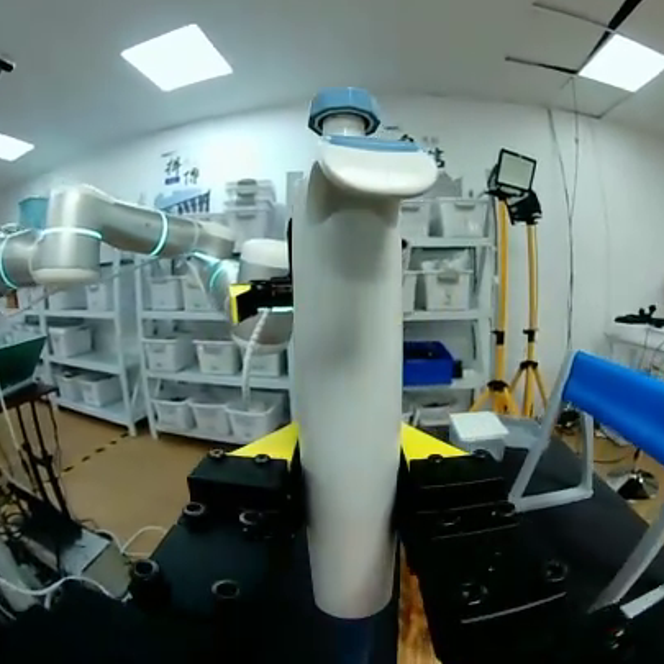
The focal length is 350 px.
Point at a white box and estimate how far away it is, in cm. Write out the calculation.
Position in the image: (448, 289)
Edge pixels: (447, 269), (447, 310)
Size in the image = 310 − 269 = 41 px
Actual size ≈ 23.9 cm
Distance from the camera = focal length × actual size ÷ size in the image = 350 × 23.9 ÷ 41 = 204.0 cm
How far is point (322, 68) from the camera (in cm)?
203.7
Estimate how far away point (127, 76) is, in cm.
170.0
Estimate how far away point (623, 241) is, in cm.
227.6
